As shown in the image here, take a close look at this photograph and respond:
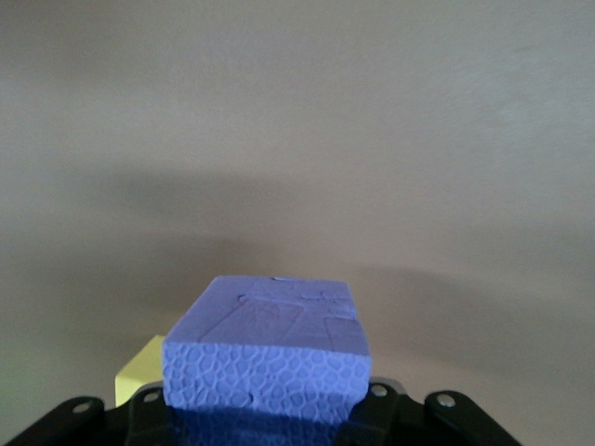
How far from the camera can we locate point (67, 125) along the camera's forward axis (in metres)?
0.286

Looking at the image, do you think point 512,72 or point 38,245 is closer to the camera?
point 512,72

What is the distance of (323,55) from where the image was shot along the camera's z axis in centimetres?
24.7

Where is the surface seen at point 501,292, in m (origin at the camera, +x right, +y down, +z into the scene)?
(0.150, 0.050, 0.265)

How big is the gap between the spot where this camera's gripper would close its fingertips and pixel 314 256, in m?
0.123

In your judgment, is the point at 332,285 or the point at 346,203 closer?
the point at 332,285

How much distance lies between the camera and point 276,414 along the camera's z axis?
106 millimetres

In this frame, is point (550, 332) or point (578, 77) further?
point (550, 332)

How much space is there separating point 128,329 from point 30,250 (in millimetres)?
112

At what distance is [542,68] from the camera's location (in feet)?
0.753

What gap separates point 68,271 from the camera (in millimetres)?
317

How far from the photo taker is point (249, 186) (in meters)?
0.275

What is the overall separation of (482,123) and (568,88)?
0.054 meters

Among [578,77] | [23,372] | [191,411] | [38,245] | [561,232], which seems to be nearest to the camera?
[191,411]

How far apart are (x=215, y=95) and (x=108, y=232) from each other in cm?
14.8

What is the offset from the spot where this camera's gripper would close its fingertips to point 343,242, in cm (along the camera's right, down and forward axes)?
(4.4, -4.6, 11.0)

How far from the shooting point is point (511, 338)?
27.2 cm

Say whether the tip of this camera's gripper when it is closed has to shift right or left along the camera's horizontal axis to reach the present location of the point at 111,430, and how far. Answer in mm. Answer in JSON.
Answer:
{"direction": "left", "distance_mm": 43}

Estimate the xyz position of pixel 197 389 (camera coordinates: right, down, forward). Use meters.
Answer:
(-0.030, 0.049, 0.106)

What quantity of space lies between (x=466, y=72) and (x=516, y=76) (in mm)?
32

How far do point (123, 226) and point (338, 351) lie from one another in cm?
25.4

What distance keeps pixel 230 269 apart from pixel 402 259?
136mm

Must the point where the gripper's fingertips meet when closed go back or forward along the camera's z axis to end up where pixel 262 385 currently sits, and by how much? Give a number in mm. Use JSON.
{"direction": "back", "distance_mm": 59}

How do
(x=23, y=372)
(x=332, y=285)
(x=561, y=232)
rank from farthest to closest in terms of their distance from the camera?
(x=23, y=372)
(x=561, y=232)
(x=332, y=285)

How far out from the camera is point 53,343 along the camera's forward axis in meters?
0.336

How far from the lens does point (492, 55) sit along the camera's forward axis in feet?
0.761

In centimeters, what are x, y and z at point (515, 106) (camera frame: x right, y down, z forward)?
(14.3, -7.9, 23.7)
